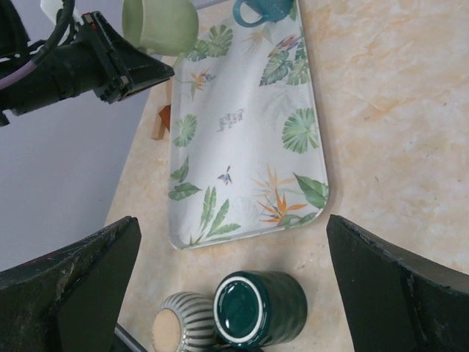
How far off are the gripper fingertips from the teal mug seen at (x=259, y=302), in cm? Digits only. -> 22
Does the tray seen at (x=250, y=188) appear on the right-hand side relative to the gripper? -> yes
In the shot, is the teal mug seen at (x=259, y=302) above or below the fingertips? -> below
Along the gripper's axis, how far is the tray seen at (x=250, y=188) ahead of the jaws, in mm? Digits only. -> 224
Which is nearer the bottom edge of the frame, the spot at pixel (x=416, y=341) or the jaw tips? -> the spot at pixel (x=416, y=341)
